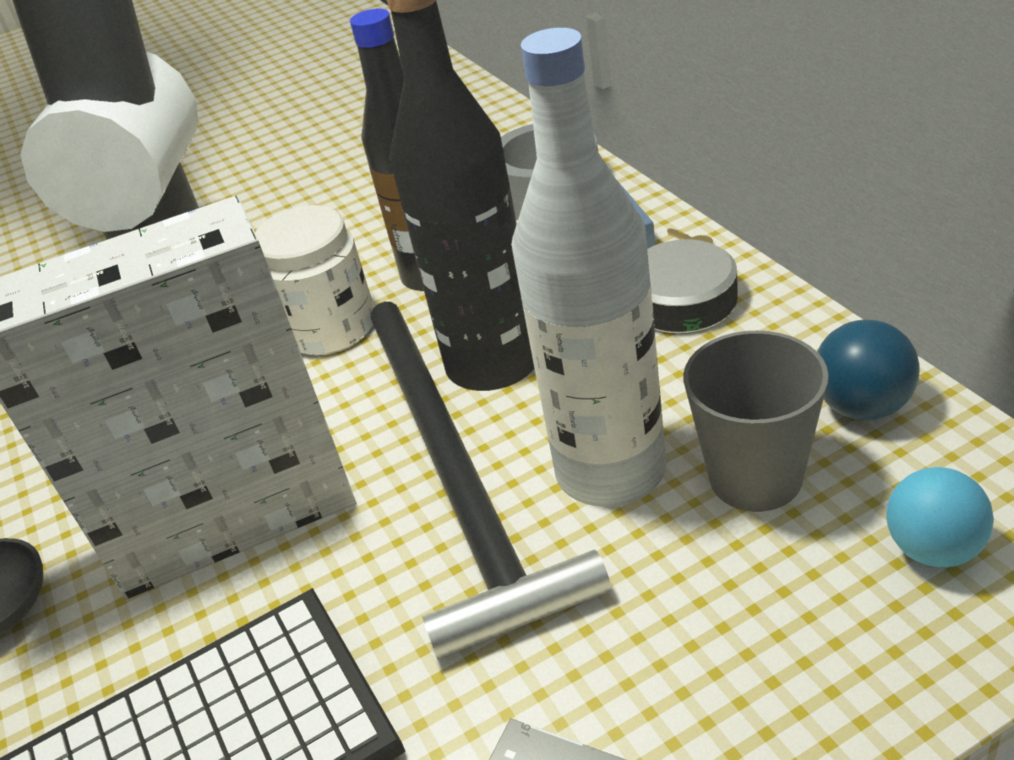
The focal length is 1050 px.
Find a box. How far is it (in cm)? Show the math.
Pixel: (168, 396)
Opposite edges: (30, 450), (299, 350)
Size in pixels = √((299 - 30)² + (450 - 350)²) = 287 px
Real size ≈ 16.2 cm
Distance from the camera = focal length · real size / size in pixels = 1050 · 16.2 / 287 = 59.3 cm
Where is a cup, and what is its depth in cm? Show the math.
Pixel: (755, 391)
Opposite edges: (724, 501), (767, 331)
Size in pixels = √((767 - 724)² + (501 - 331)²) = 175 px
Real size ≈ 11.1 cm
Distance from the camera = focal length · real size / size in pixels = 1050 · 11.1 / 175 = 66.6 cm
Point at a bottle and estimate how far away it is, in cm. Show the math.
Pixel: (586, 293)
Opposite edges: (517, 273), (647, 261)
Size in pixels = √((647 - 517)² + (273 - 261)²) = 131 px
Real size ≈ 7.3 cm
Distance from the camera = focal length · real size / size in pixels = 1050 · 7.3 / 131 = 58.5 cm
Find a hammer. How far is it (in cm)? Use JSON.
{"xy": [478, 518], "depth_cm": 65.9}
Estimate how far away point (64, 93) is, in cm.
80.7
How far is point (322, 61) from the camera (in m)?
1.33
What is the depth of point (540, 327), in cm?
60.2
